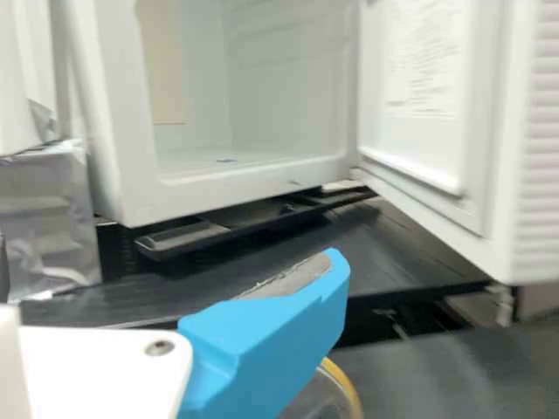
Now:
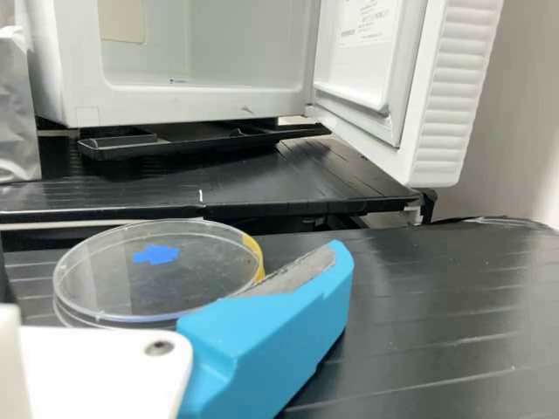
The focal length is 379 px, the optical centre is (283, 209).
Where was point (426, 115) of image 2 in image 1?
[520, 205]
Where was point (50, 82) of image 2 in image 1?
[107, 185]
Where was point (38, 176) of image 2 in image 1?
[99, 280]
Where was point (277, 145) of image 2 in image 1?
[326, 214]
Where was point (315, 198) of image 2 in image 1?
[385, 286]
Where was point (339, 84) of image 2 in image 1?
[390, 152]
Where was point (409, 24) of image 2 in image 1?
[483, 107]
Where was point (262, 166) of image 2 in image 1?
[317, 243]
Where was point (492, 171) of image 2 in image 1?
out of view
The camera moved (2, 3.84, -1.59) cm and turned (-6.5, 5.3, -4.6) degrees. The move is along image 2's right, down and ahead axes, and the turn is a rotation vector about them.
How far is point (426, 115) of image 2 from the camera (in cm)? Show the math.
Match in image 1: (520, 205)
Lens distortion: small
Corrected for the turn = (520, 205) rotated by (6.5, -5.3, 4.6) degrees = (476, 180)
Parallax in y = 180 - 115 = 65 px
Pixels from centre = 180 - 209 = -29 px
Depth = (focal length * move down - pixels from centre * move ahead) / parallax = (379 * 3.84 - (-29) * (-1.59)) / 65 = (1455.36 - 46.11) / 65 = 1409.25 / 65 = 21.7 cm
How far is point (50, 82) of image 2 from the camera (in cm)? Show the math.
Match in image 1: (107, 185)
Lens distortion: small
Corrected for the turn = (107, 185) rotated by (6.5, -5.3, 4.6) degrees = (63, 122)
Parallax in y = 122 - 82 = 40 px
Pixels from centre = 122 - 209 = -87 px
Depth = (focal length * move down - pixels from centre * move ahead) / parallax = (379 * 3.84 - (-87) * (-1.59)) / 40 = (1455.36 - 138.33) / 40 = 1317.03 / 40 = 32.9 cm
